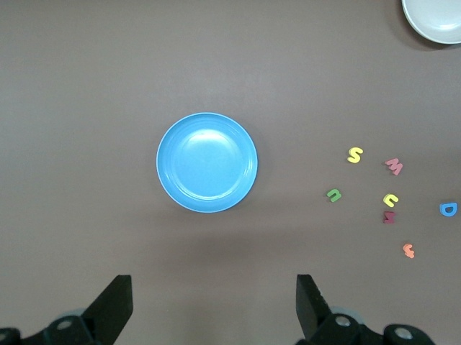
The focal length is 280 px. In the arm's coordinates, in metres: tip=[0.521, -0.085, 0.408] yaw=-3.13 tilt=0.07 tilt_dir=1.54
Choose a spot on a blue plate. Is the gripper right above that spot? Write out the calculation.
Blue plate: at (207, 163)
Spot straight below the gripper: (228, 174)
Error right in the image ≈ -0.041 m
Error up in the image ≈ 0.023 m
Image right, in the arm's axes = (cos(yaw), sin(yaw)) = (cos(-3.13), sin(-3.13)) = (-1.000, -0.012)
Image up, in the arm's axes = (-sin(yaw), cos(yaw)) = (0.012, -1.000)
Move = error right × image right + error up × image up = -0.041 × (-1.000, -0.012) + 0.023 × (0.012, -1.000) = (0.041, -0.023) m
New position = tip + move = (0.521, -0.085) + (0.041, -0.023) = (0.562, -0.108) m
Length of the move = √(0.041² + (-0.023)²) = 0.047 m
Lined up (within 0.02 m)? 0.047 ≥ 0.02, so no
